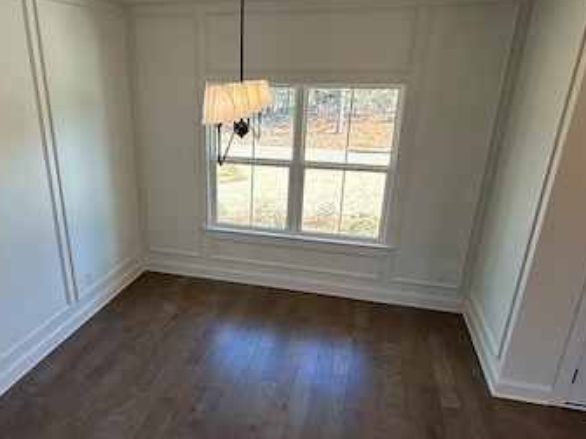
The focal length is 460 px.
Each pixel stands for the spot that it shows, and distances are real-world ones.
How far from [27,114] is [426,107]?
9.59 ft

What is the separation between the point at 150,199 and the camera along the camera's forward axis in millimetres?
4452

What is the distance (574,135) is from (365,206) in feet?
5.89

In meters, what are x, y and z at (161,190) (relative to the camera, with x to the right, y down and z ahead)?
(-1.32, -0.28, 4.40)

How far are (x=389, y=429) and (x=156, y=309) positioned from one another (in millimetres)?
2180

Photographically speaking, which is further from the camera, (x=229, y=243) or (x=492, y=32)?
(x=229, y=243)

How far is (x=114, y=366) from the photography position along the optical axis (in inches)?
123

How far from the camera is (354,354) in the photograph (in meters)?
3.54

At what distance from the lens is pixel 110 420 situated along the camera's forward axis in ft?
8.65

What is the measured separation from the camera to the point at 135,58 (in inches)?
158

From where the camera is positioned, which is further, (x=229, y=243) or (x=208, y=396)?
(x=229, y=243)

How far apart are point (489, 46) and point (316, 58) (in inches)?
48.7

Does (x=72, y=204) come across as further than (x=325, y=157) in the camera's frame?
No

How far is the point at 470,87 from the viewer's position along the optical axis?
3.70 metres

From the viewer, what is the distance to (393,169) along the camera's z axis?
4.01m

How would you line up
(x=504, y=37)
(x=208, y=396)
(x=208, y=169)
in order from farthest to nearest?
(x=208, y=169) > (x=504, y=37) > (x=208, y=396)

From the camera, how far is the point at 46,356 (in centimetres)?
314

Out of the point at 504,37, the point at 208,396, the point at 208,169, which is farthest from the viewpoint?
the point at 208,169

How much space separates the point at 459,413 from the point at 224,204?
2.65 metres

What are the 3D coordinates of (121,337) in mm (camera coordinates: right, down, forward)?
(-1393, 949, 3474)

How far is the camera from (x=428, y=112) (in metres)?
3.80

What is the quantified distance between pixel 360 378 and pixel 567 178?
1.77 meters

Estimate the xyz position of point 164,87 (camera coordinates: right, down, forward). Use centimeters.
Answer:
(-117, -117, 405)
